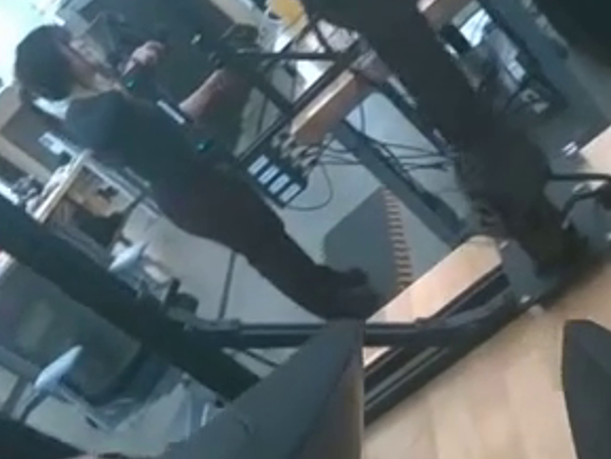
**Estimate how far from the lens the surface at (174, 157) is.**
86.1 inches

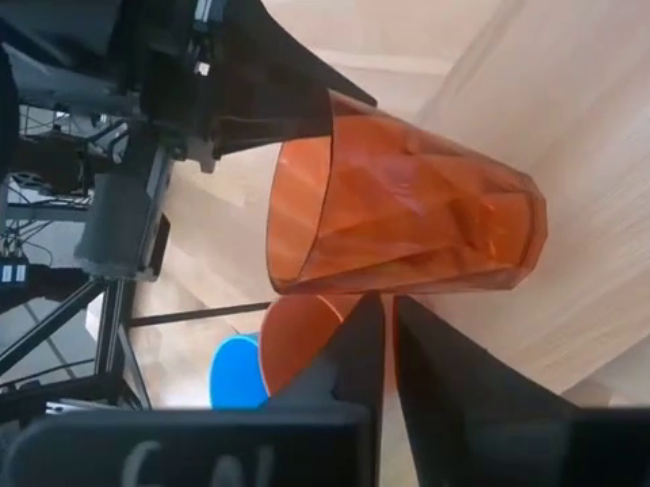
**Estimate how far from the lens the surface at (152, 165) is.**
6.9 inches

